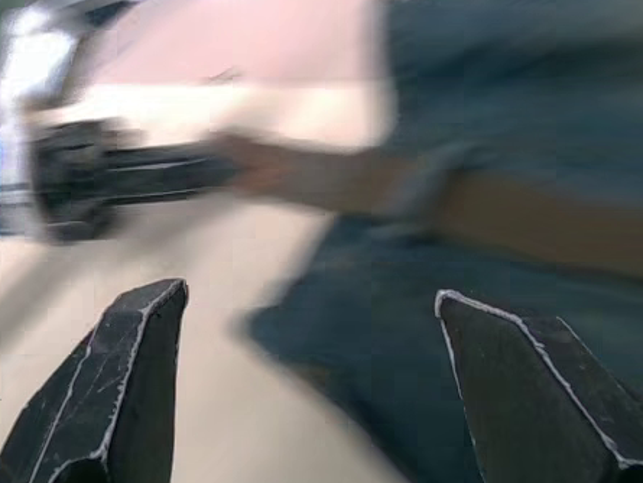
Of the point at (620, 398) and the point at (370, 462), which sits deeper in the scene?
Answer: The point at (370, 462)
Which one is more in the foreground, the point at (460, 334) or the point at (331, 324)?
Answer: The point at (460, 334)
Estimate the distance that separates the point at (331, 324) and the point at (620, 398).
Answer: 6.0 in
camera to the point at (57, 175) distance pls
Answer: 10.2 in
